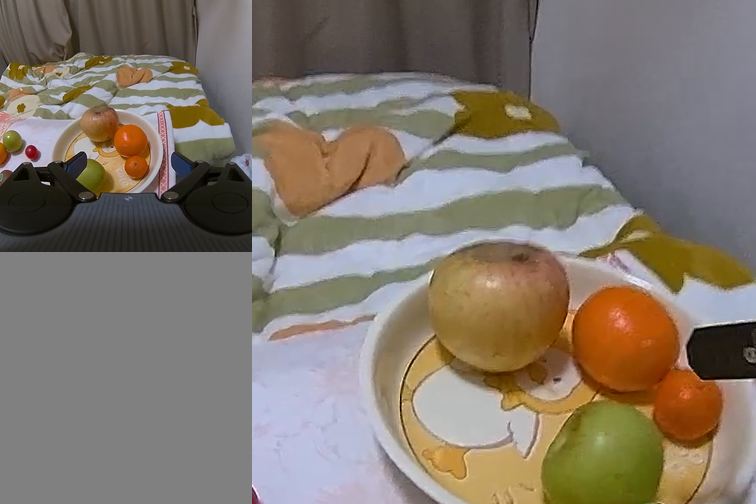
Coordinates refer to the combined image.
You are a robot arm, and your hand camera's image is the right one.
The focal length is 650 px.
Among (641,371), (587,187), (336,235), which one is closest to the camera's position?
(641,371)

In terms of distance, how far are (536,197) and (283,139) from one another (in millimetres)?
362

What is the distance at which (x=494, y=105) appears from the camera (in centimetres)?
115.6

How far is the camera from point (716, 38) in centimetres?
91.7

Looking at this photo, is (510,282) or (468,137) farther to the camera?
(468,137)

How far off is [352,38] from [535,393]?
1.23 meters

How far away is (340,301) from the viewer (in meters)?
0.68

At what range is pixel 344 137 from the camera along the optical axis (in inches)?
36.75

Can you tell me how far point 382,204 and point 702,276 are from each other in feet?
1.44

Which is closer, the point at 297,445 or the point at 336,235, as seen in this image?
the point at 297,445

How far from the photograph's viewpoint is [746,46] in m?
0.86

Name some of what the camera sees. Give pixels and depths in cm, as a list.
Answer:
- small mandarin [687, 404]: 31.0 cm
- green apple [600, 468]: 24.9 cm
- cream plate [385, 360]: 31.7 cm

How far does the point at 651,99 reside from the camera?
1.08 m

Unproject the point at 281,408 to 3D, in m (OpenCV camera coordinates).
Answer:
(-0.112, 0.077, 0.310)

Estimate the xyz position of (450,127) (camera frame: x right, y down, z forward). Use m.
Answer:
(-0.082, -0.203, 1.053)

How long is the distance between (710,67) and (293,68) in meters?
0.87

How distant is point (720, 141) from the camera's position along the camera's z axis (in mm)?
954

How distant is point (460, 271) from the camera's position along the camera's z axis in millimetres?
323
